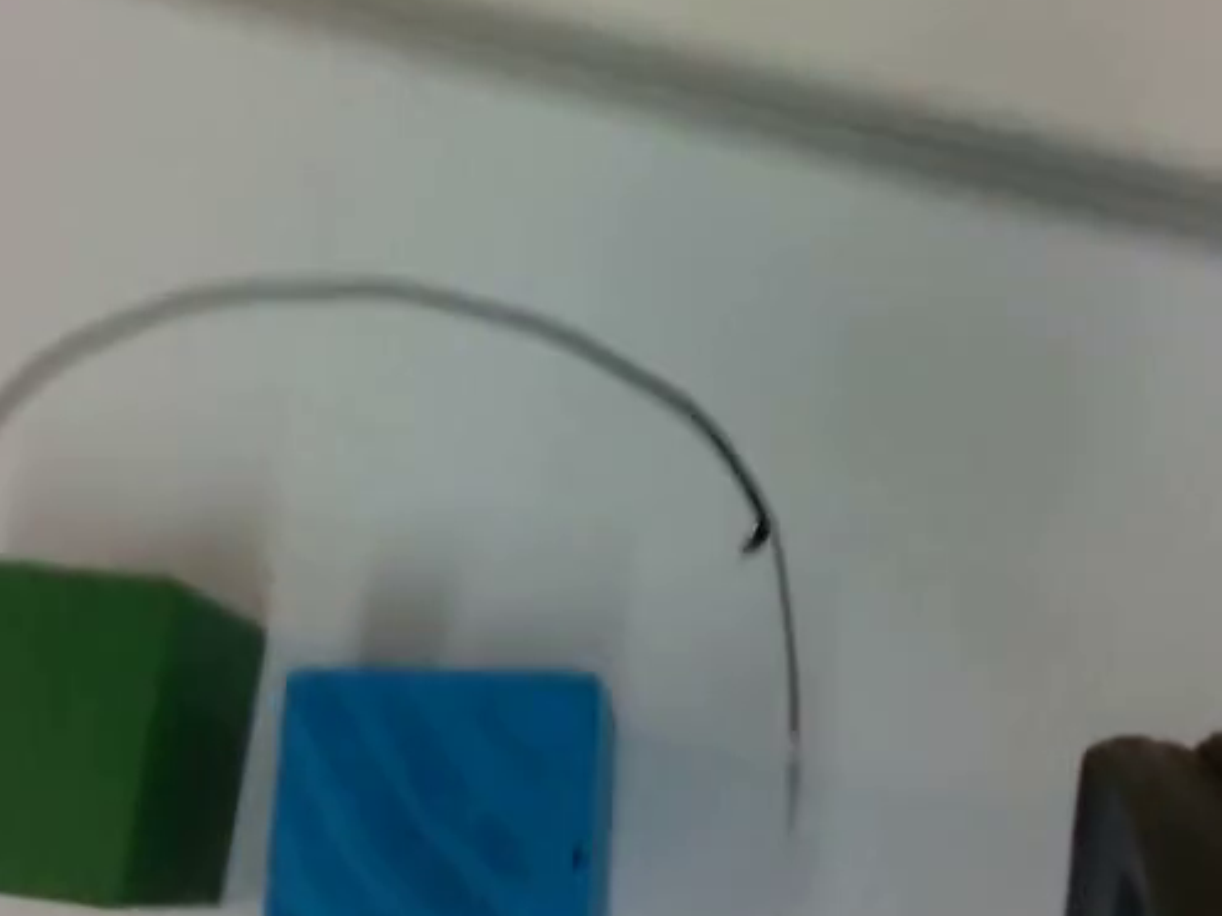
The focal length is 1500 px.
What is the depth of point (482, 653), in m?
0.282
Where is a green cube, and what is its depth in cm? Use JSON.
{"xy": [55, 714], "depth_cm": 23.3}
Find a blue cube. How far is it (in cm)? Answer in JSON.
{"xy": [445, 796], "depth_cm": 22.4}
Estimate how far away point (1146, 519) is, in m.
0.282
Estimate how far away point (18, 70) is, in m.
0.321
